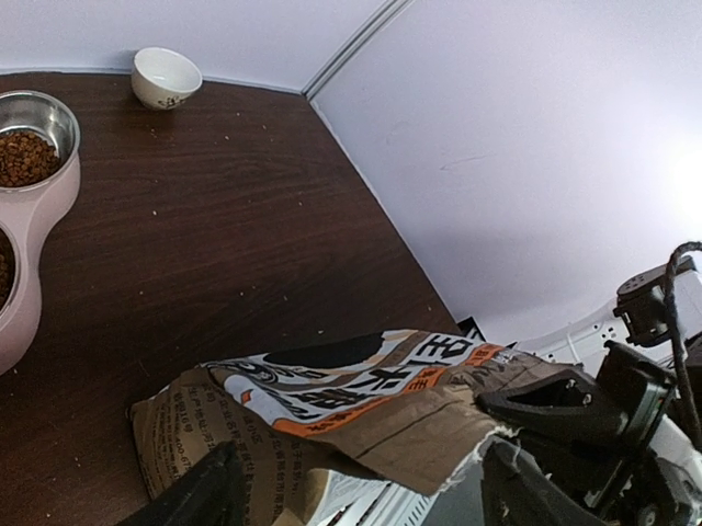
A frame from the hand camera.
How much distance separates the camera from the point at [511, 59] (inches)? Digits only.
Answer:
25.2
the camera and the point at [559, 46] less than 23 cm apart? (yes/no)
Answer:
No.
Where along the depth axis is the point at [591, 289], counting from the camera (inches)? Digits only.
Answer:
26.5
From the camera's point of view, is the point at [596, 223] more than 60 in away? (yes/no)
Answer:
No.
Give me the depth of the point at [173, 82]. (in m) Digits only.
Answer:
0.485
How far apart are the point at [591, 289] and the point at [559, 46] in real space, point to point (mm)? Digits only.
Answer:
511
